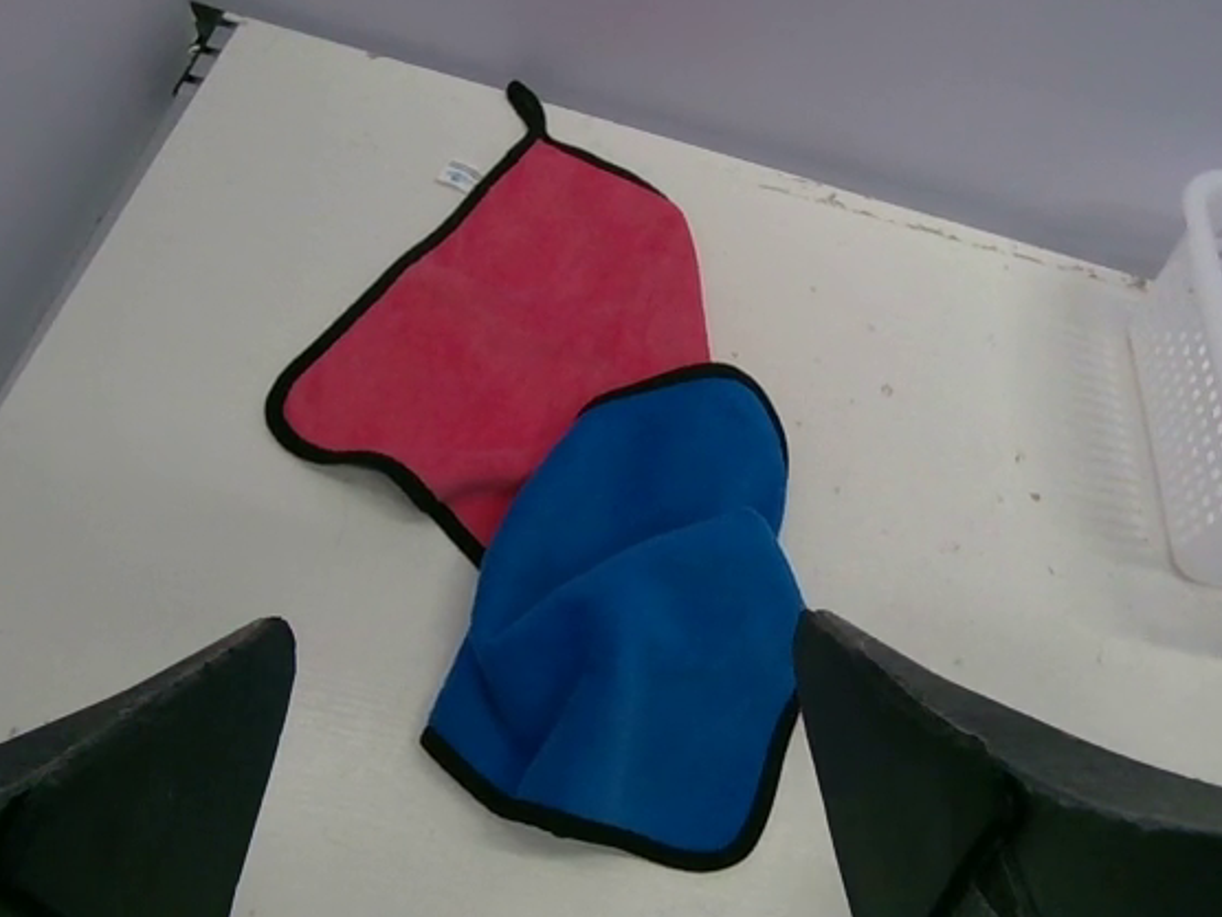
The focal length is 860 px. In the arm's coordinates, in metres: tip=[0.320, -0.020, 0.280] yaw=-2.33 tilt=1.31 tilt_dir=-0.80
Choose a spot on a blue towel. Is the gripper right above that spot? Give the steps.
Blue towel: pixel (614, 709)
Spot straight below the gripper: (479, 800)
Error right in the picture ≈ 0.053 m
Error up in the picture ≈ 0.033 m
Picture right, in the arm's axes = (cos(yaw), sin(yaw)) = (cos(-2.33), sin(-2.33)) = (-0.688, -0.725)
Picture up, in the arm's axes = (-sin(yaw), cos(yaw)) = (0.725, -0.688)
Move = error right × picture right + error up × picture up = 0.053 × (-0.688, -0.725) + 0.033 × (0.725, -0.688) = (-0.013, -0.061) m
Target = tip + move = (0.320, -0.020) + (-0.013, -0.061) = (0.307, -0.081) m
Length of the move = √((-0.013)² + (-0.061)²) = 0.062 m
Lined up (within 0.02 m)? 0.062 ≥ 0.02, so no
